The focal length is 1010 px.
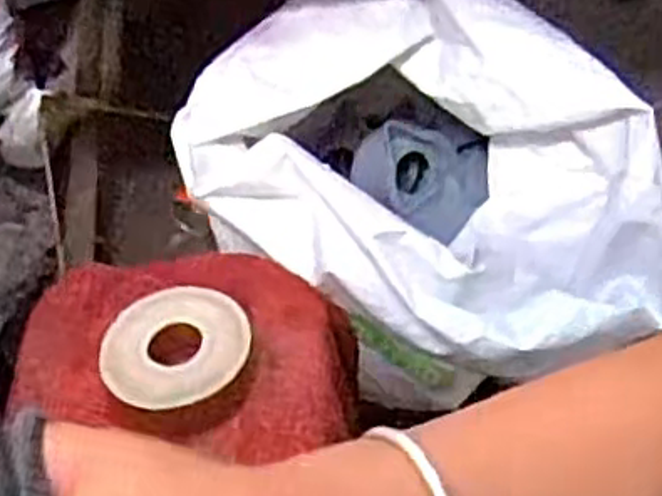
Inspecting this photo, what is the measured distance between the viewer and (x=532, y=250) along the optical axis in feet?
2.69

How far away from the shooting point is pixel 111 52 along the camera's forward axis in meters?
1.52

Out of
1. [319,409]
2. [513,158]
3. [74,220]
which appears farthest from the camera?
[74,220]

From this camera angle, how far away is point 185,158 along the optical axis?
30.13 inches

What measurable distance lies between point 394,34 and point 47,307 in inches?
13.34

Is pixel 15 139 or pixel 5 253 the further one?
pixel 15 139

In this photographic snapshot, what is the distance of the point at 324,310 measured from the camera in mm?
729

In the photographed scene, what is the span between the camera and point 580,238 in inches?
32.17

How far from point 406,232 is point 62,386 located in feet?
0.87

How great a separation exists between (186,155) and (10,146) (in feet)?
2.66

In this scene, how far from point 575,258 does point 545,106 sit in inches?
5.41

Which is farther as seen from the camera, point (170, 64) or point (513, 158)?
point (170, 64)

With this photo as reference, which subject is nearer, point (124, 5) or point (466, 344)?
point (466, 344)

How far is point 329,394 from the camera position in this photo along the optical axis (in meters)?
0.68

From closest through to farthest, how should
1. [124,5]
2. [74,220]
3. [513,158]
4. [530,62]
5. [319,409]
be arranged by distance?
1. [319,409]
2. [530,62]
3. [513,158]
4. [74,220]
5. [124,5]

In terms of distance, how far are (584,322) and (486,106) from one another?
18.3 cm

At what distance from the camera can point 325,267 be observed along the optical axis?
74.5 centimetres

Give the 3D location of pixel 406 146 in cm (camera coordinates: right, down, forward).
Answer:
(7.1, -9.6, 95.4)

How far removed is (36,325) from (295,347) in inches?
7.77

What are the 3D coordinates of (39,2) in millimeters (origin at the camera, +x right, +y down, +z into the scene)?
(-461, -388, 1601)

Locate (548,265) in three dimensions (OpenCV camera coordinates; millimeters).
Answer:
(179, 14, 829)

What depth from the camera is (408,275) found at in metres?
0.72

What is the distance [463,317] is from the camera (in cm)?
72.1
